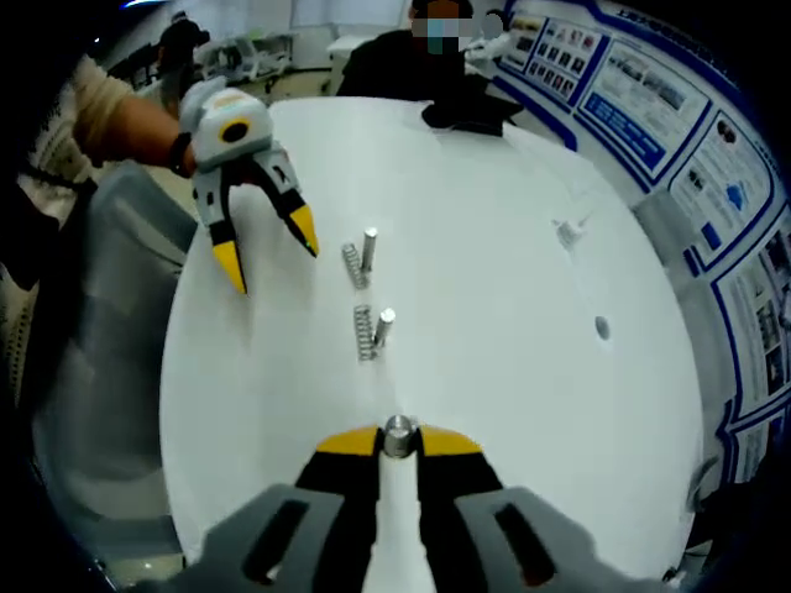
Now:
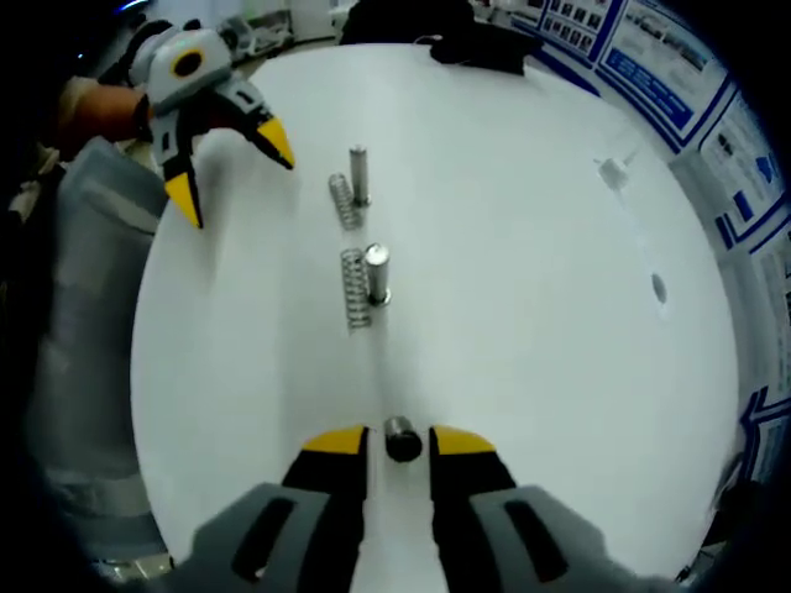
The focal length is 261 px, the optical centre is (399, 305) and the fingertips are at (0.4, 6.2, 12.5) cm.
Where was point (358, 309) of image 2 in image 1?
[367, 347]
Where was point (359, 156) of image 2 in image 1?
[370, 238]
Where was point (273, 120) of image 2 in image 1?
[304, 207]
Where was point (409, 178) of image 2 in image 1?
[402, 248]
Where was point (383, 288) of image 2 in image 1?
[387, 335]
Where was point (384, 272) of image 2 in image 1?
[391, 325]
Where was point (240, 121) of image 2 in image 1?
[274, 197]
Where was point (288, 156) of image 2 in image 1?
[314, 245]
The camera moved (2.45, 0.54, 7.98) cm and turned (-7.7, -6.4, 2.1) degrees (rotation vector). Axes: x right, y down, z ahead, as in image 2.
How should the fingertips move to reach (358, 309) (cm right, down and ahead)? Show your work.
Match in image 1: (367, 347)
Lens distortion: small
With the camera's turn undone = (367, 347) rotated by (7.7, 6.4, -2.1) degrees = (397, 312)
Disparity in x = 397 − 358 = 39 px
Pixels from centre = 397 − 399 = -2 px
Depth = (focal length × move right − pixels from centre × move ahead) ÷ disparity = (261 × 2.45 − (-2) × 7.98) ÷ 39 = (639.45 − (-15.96)) ÷ 39 = 655.41 ÷ 39 = 16.8 cm
Right of the camera = (x − centre x) × depth ÷ focal length = (358 − 399) × 16.8 ÷ 261 = -2.6 cm
Down from the camera = (y − centre y) × depth ÷ focal length = (309 − 305) × 16.8 ÷ 261 = 0.3 cm
From the fingertips = (right, down, depth) − fingertips = (-2.6, 0.3, 16.8) − (0.4, 6.2, 12.5) = (-3.0, -5.9, 4.3) cm
Between the fingers? no
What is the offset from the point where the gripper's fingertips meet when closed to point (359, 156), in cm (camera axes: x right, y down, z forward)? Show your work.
Match in image 1: (370, 238)
Lens distortion: too large to triangulate
Depth by eye ≈ 15.0 cm
Right of the camera ≈ -2.7 cm
Down from the camera ≈ -9.8 cm
From the fingertips = (right, down, depth) − fingertips = (-2.7, -9.8, 15.0) − (0.4, 6.2, 12.5) = (-3.1, -16.0, 2.5) cm
Between the fingers? no
